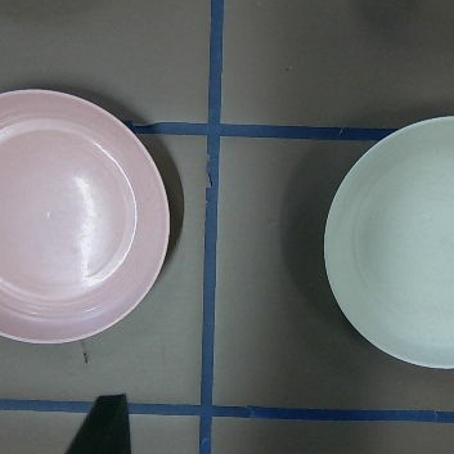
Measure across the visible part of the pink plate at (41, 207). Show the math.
True size ≈ 20.8 cm
Opposite edges: (40, 90), (40, 342)
Size in pixels = 342 - 90 = 252 px
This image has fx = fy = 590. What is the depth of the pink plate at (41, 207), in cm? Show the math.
Depth = focal length × true size / size in pixels = 590 × 20.8 / 252 = 48.7 cm
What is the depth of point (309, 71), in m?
0.47
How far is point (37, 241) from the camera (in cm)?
49.5
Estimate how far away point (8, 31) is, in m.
0.47
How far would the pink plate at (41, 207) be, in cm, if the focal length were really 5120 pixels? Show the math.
Depth = focal length × true size / size in pixels = 5120 × 20.8 / 252 = 422.6 cm
